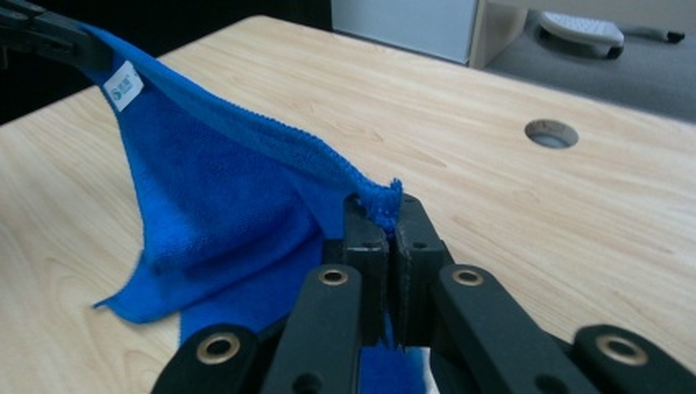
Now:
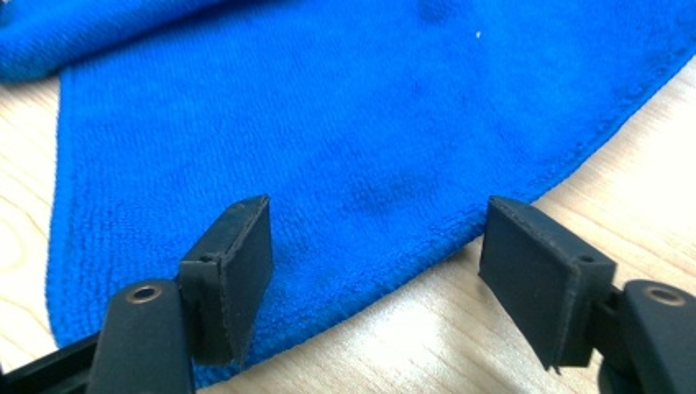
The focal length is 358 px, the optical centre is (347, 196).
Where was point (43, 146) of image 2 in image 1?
[172, 329]
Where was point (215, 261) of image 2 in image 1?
on the gripper
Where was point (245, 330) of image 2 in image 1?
on the gripper
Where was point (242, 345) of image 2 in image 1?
on the gripper
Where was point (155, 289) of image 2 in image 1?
on the gripper
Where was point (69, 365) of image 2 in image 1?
on the gripper
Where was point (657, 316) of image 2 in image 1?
on the gripper
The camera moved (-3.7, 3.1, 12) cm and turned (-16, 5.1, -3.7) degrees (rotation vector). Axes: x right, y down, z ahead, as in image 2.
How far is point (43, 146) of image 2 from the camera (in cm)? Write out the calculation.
Same point in image 1: (172, 329)
Lens distortion: small
Corrected for the turn = (172, 329) rotated by (16, -5.1, 3.7) degrees = (137, 215)
Disparity in x = 137 - 43 = 94 px
Pixels from centre = 137 - 347 = -210 px
Depth = (focal length · move right - pixels from centre · move ahead) / disparity = (358 · (-3.7) - (-210) · 12) / 94 = (-1324.6 - (-2520)) / 94 = 1195.4 / 94 = 12.7 cm
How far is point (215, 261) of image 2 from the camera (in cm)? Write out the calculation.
Same point in image 1: it moves with the camera, so can't triangulate
Depth by eye ≈ 6.3 cm
